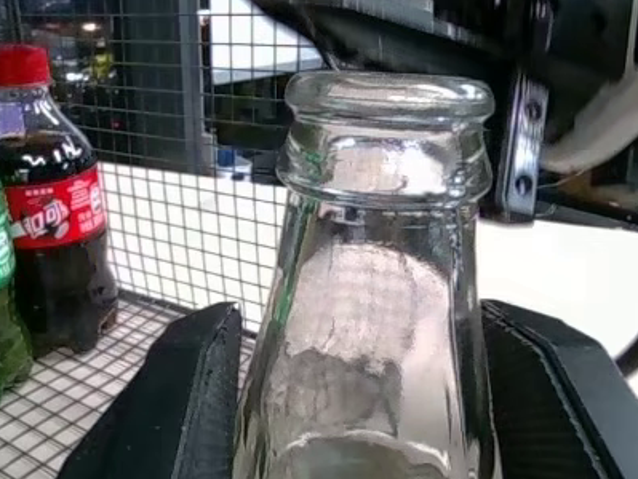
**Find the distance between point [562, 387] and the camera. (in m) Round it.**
0.08 meters

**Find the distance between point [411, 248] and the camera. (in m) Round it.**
0.09 meters

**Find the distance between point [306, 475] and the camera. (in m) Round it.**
0.09 meters

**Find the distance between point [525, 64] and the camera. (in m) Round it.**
0.15 meters

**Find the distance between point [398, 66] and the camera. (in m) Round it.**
0.15 meters

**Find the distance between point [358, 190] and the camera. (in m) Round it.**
0.09 meters

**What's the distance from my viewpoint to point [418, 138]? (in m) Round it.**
0.09 meters

